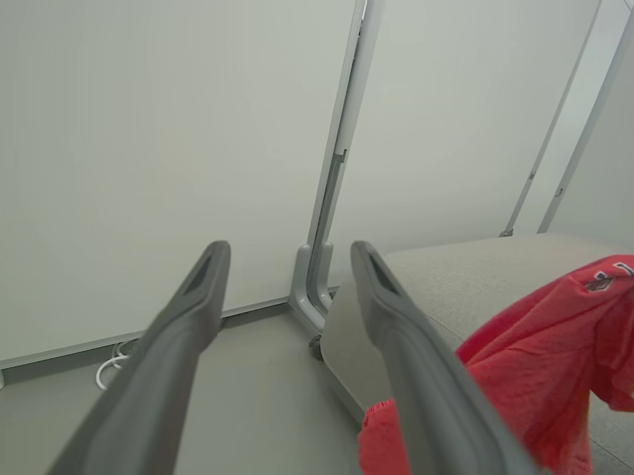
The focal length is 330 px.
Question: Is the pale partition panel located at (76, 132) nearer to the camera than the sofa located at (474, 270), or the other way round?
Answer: The pale partition panel

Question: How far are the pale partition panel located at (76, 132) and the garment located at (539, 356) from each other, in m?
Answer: Approx. 0.622 m

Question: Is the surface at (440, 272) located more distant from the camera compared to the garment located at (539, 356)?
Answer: Yep

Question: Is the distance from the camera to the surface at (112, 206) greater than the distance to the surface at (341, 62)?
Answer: Nope

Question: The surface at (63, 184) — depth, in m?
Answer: Approx. 0.490 m

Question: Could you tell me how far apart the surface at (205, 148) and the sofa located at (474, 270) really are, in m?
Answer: Approx. 0.546 m

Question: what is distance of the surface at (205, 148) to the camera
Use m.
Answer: Approx. 0.600 m

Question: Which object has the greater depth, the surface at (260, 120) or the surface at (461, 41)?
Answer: The surface at (461, 41)

